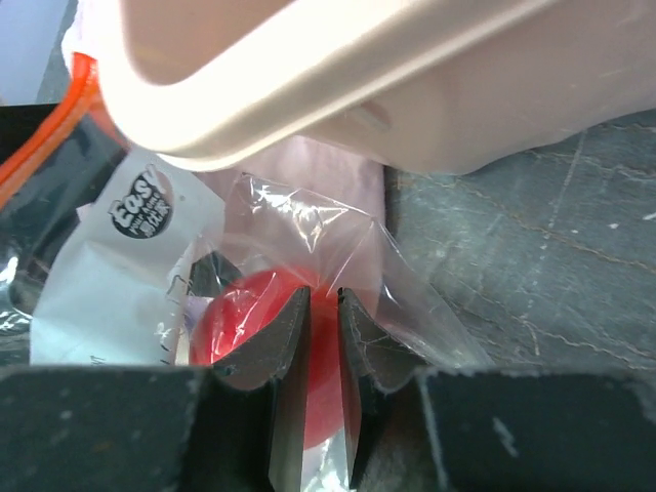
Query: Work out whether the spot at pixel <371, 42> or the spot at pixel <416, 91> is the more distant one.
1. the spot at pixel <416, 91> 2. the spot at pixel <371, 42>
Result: 1.
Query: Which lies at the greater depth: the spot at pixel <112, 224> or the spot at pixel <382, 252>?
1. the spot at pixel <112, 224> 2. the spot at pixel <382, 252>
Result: 2.
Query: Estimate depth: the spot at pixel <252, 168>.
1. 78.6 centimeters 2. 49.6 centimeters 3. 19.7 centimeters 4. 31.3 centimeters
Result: 3.
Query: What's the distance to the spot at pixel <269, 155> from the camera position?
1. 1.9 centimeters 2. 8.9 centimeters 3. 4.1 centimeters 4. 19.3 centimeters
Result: 4.
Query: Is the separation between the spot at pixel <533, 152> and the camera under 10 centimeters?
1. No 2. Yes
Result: 1.
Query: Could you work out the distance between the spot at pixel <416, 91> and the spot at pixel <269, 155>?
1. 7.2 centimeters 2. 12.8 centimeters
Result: 2.
